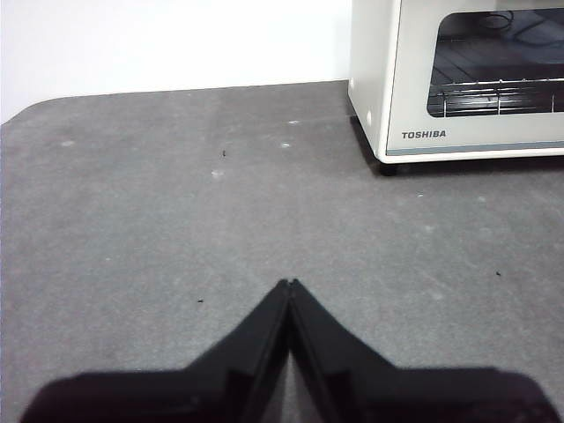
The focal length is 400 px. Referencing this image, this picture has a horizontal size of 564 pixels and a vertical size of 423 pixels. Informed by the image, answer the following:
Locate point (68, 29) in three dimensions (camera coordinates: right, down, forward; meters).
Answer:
(-0.354, -0.294, 0.645)

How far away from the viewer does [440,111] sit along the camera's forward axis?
0.37 meters

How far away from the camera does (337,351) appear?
8.4 cm

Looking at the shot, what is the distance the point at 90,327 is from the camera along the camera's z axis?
0.889 feet

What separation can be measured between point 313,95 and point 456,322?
1.554ft

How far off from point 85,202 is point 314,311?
367 mm

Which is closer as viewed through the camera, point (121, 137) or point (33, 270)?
point (33, 270)

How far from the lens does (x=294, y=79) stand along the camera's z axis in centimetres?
71.6

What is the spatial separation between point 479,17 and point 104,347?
0.37 metres

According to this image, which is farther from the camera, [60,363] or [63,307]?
[63,307]

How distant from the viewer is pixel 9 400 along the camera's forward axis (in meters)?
0.23

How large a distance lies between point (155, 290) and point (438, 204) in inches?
10.22

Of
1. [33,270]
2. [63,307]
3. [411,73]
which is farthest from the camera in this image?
[411,73]

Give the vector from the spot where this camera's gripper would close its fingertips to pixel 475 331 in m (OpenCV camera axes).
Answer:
(0.117, 0.046, 0.132)

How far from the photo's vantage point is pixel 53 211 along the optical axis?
0.39 metres

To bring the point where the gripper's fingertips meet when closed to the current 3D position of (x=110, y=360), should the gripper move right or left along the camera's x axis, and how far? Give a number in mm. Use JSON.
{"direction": "left", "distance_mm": 111}

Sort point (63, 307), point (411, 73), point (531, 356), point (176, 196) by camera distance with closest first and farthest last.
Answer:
point (531, 356)
point (63, 307)
point (411, 73)
point (176, 196)

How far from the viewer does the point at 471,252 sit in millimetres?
317

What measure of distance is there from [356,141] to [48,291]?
36.3 cm

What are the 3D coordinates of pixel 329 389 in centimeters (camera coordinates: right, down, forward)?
(0.7, 3.0, 6.7)

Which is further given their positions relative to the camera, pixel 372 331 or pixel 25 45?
pixel 25 45

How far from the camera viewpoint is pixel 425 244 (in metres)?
0.33

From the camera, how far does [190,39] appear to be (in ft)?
2.18

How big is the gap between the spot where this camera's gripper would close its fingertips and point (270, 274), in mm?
184

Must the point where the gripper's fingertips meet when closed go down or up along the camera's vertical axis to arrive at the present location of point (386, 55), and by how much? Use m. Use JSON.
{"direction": "up", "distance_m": 0.164}

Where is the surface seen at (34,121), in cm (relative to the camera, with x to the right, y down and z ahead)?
(-38.3, -13.7, 60.6)

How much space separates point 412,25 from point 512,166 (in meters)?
0.20
